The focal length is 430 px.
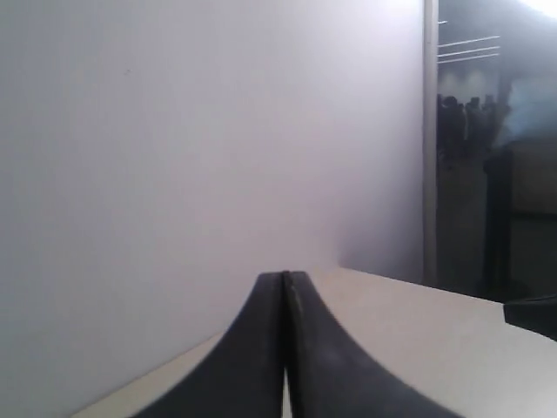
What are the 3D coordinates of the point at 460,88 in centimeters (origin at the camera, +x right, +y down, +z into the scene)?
(62.5, -34.4, 146.7)

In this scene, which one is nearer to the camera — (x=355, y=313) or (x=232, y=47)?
(x=232, y=47)

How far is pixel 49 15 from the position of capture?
588 mm

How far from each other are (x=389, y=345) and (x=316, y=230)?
0.355 m

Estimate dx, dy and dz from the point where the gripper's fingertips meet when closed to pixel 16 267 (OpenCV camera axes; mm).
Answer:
(-360, 75, 475)

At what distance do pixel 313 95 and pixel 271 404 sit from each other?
986mm

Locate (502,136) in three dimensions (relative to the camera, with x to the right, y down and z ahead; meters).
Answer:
(0.750, -0.178, 1.437)

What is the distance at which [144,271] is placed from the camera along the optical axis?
73.9cm

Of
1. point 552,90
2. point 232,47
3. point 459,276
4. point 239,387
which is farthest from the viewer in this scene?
point 459,276

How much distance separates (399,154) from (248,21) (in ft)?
2.328

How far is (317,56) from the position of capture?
3.289ft

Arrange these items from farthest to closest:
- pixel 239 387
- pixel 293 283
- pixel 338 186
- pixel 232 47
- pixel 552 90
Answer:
1. pixel 552 90
2. pixel 338 186
3. pixel 232 47
4. pixel 293 283
5. pixel 239 387

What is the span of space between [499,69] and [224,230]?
1084 mm

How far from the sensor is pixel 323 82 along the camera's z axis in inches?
40.52

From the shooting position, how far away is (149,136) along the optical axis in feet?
2.342

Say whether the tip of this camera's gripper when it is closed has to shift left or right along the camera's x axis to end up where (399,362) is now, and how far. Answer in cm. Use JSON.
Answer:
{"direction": "right", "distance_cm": 20.6}

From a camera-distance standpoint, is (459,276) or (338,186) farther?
(459,276)

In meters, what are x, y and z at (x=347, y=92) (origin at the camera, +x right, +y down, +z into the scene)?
(0.183, -0.250, 1.107)

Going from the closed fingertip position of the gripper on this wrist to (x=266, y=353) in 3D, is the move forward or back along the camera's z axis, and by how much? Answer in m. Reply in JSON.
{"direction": "back", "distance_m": 0.043}

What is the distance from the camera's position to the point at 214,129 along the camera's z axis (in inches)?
31.83

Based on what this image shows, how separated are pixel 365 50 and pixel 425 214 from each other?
0.656 metres

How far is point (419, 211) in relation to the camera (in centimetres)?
149.2

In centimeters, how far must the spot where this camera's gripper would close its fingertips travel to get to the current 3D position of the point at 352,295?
93.4

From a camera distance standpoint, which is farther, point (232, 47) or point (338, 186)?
point (338, 186)

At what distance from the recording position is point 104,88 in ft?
2.140

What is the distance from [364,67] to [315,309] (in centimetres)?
113.5

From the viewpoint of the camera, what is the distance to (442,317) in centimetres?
87.4
